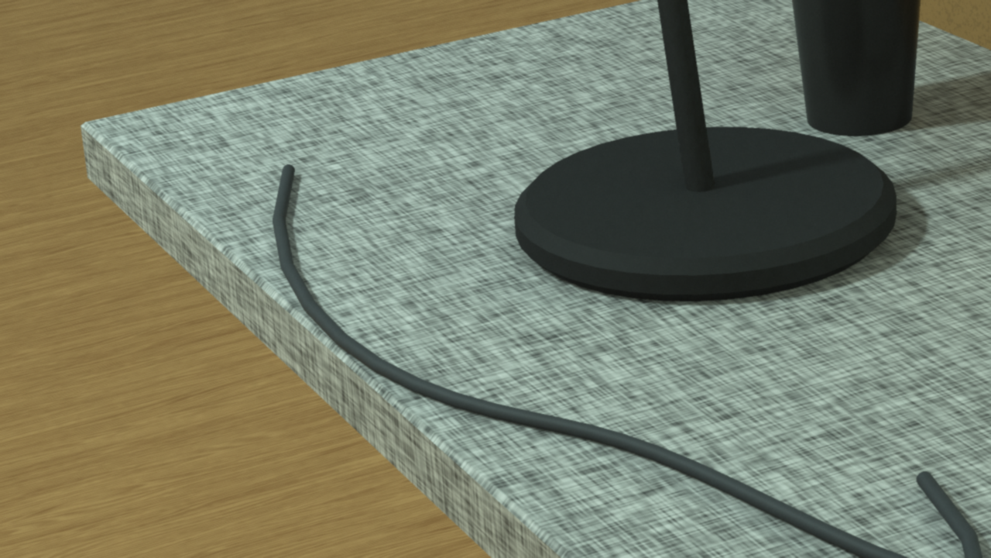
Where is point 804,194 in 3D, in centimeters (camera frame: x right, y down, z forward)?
(12.3, -3.3, 115.6)

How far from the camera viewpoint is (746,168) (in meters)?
1.188

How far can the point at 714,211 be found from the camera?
45.17 inches

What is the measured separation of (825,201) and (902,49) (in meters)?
0.131

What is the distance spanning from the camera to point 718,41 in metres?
1.397

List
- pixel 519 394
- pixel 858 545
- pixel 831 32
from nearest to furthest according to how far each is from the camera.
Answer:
pixel 858 545, pixel 519 394, pixel 831 32

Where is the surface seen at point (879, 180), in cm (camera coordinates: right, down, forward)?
(15.4, -3.9, 116.4)

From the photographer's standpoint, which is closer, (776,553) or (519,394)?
(776,553)

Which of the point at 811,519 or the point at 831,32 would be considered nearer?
the point at 811,519

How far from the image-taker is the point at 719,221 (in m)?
1.137

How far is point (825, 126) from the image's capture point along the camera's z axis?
126.9 centimetres

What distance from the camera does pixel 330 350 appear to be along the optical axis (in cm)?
110.0

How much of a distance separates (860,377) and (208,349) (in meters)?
1.886

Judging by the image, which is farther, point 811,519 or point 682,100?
point 682,100

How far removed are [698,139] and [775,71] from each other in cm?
19.7

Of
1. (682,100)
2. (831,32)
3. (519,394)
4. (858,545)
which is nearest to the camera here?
(858,545)

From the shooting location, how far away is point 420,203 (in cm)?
122.8

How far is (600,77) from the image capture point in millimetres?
1360

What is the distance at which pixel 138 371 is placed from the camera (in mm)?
2843

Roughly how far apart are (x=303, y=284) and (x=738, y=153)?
194mm

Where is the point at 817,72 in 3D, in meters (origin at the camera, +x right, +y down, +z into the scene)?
(0.139, -0.089, 1.259)

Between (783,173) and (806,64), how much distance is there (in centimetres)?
10.0

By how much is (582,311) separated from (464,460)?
12.9cm
